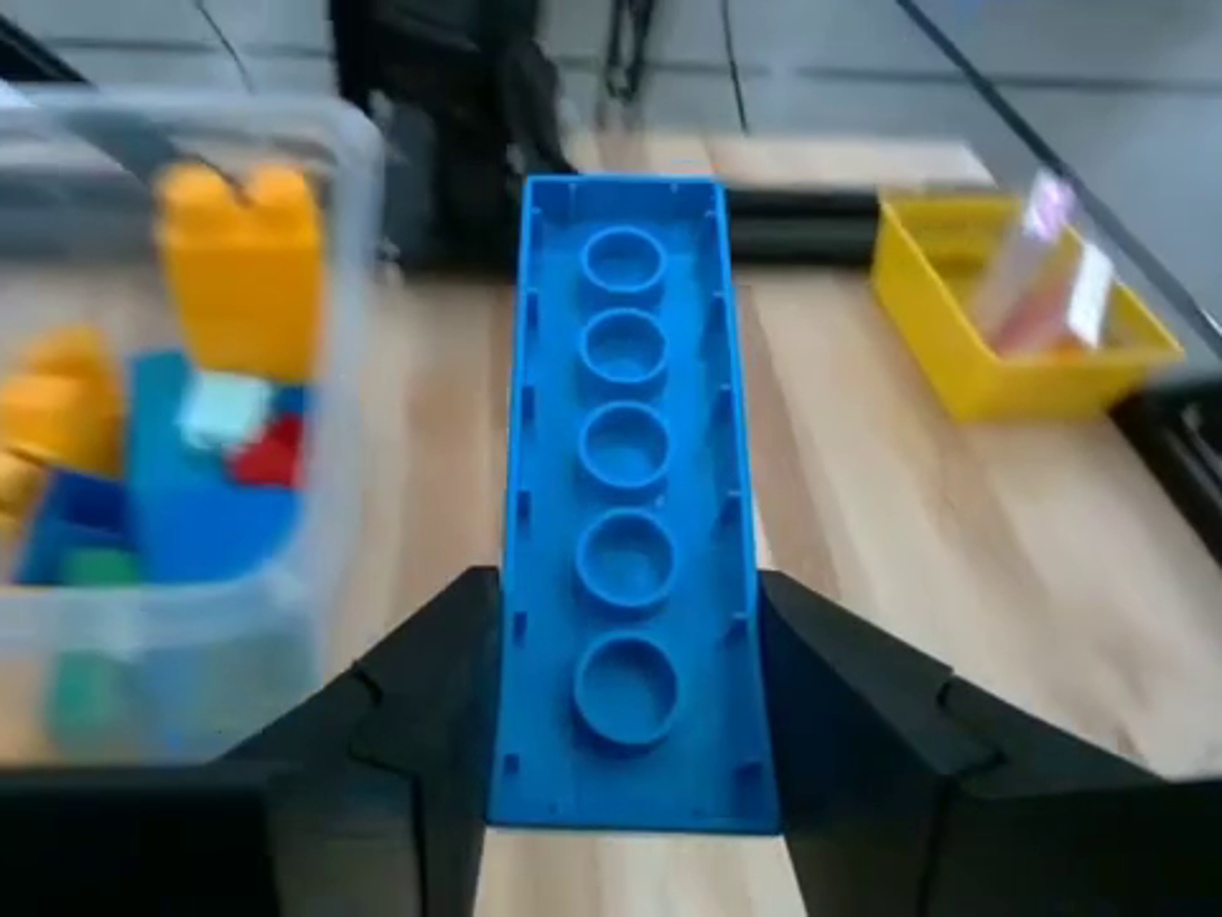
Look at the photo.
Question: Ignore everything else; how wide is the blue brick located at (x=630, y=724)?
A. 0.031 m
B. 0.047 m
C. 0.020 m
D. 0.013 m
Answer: A.

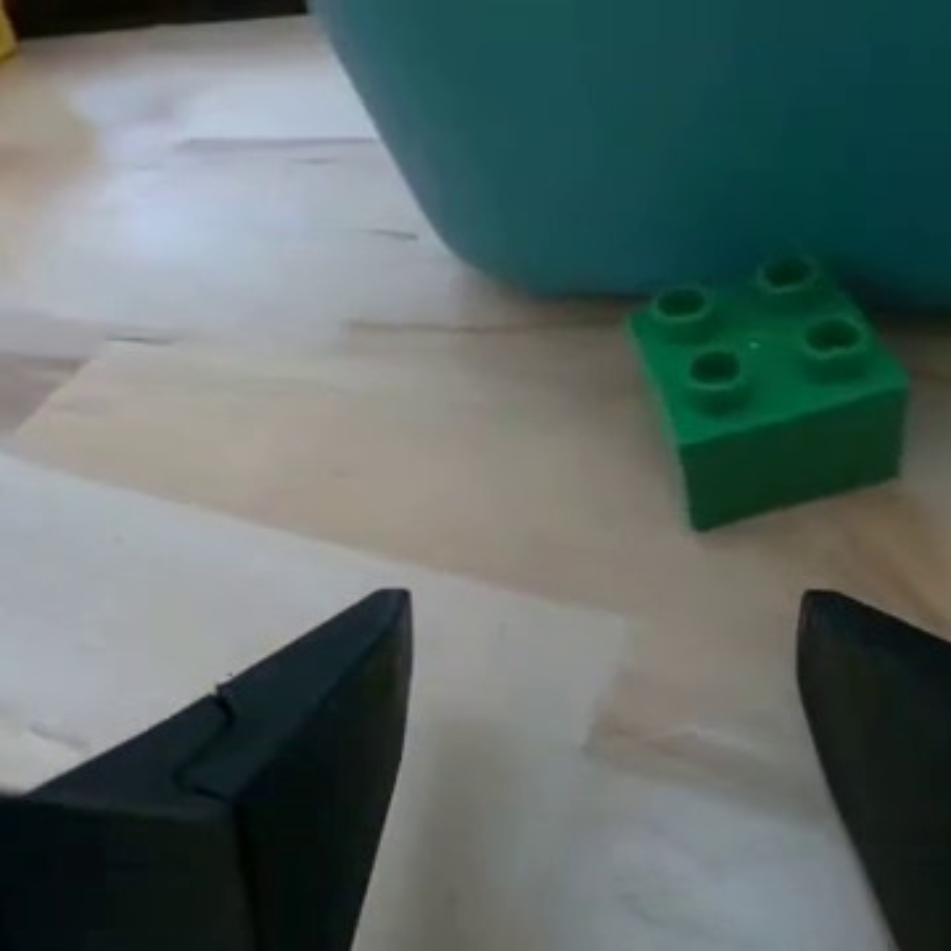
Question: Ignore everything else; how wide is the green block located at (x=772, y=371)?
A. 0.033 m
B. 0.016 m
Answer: A.

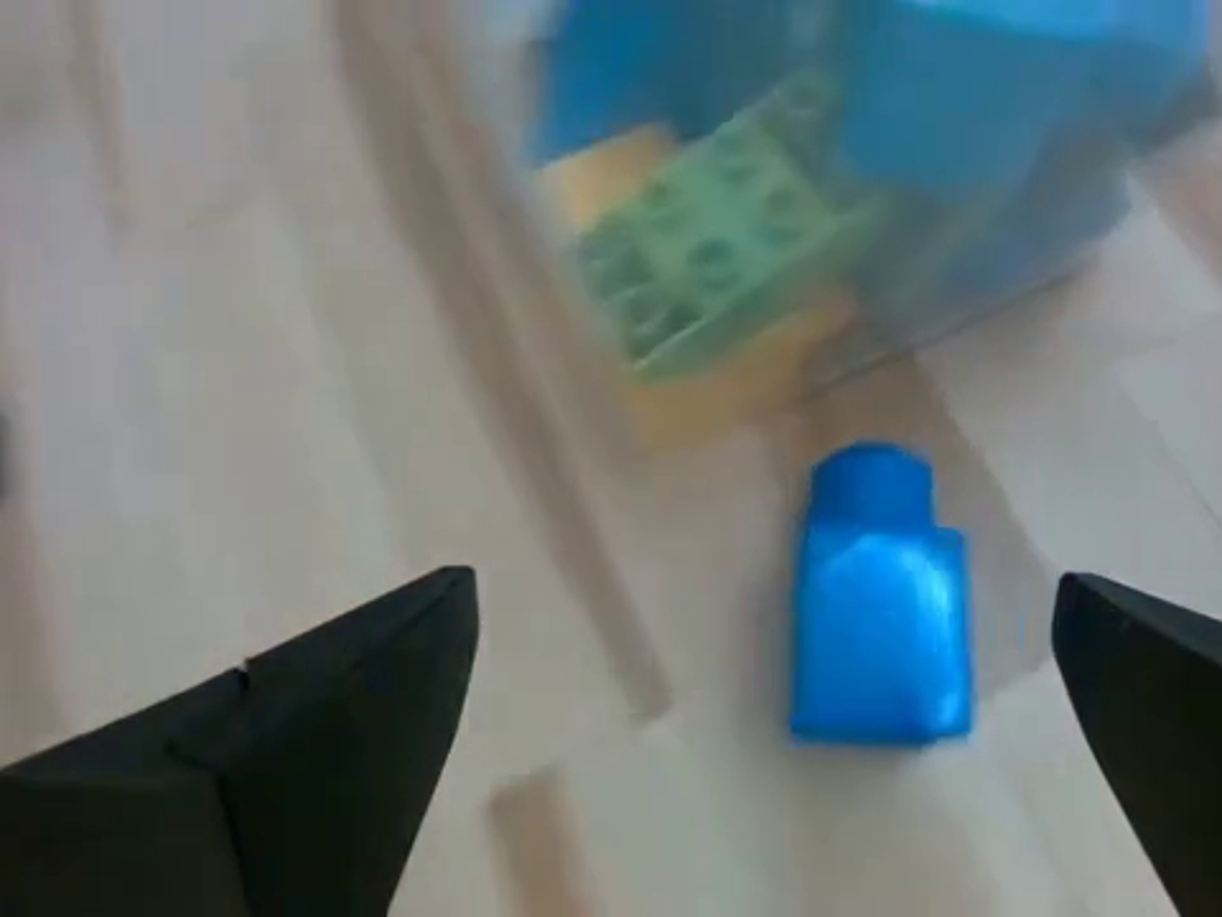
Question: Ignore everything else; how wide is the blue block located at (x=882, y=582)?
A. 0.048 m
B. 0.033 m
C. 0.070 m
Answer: B.

